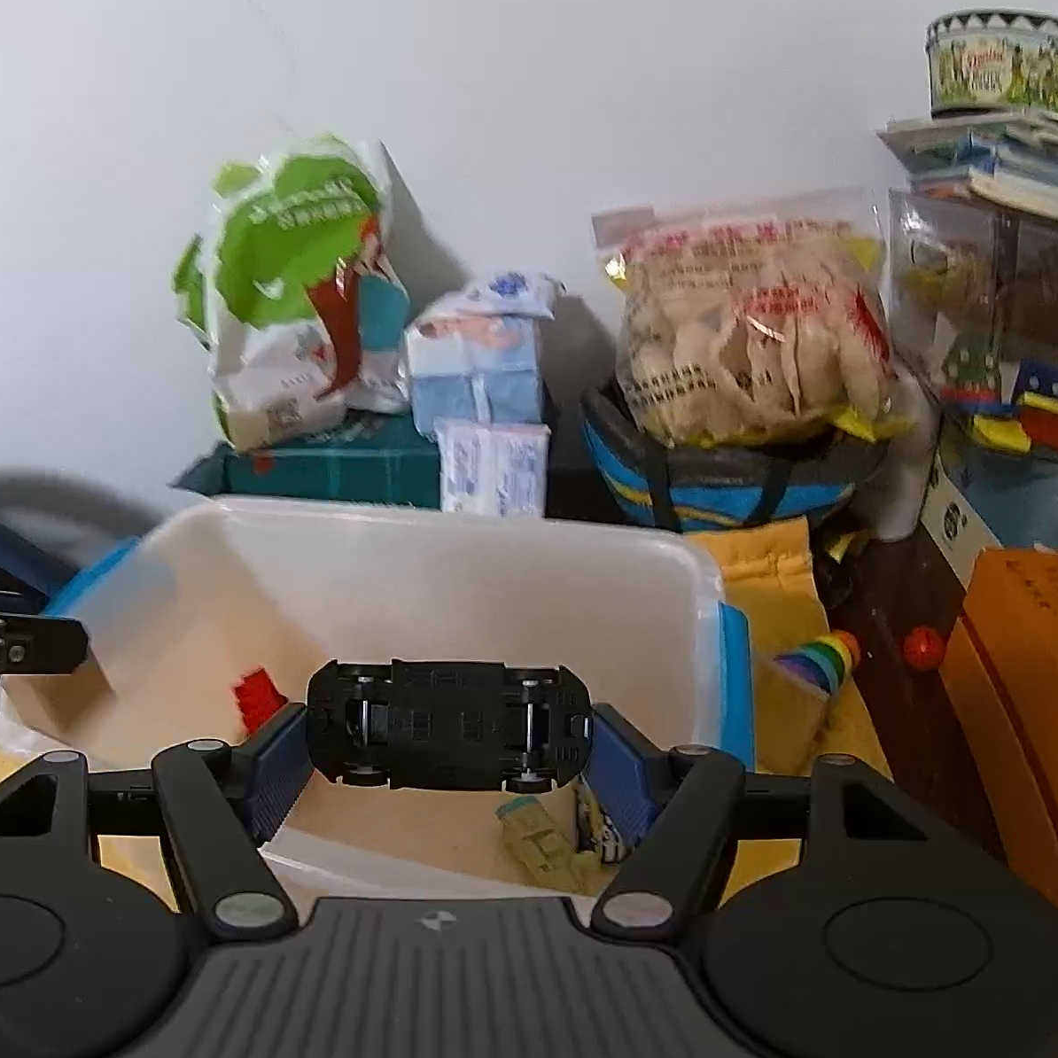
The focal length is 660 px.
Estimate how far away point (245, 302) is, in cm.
50.4
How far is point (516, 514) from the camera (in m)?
0.49
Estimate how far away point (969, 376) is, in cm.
35.4
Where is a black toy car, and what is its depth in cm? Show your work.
Position in the image: (448, 721)
Edges: (446, 790), (451, 661)
Size in the image = sqrt((451 - 446)^2 + (790 - 661)^2) = 129 px
Actual size ≈ 2.7 cm
Depth = focal length * actual size / size in the image = 660 * 2.7 / 129 = 13.8 cm
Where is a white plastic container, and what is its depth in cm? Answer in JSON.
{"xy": [457, 535], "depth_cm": 30.4}
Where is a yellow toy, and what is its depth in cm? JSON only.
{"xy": [537, 845], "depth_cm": 28.9}
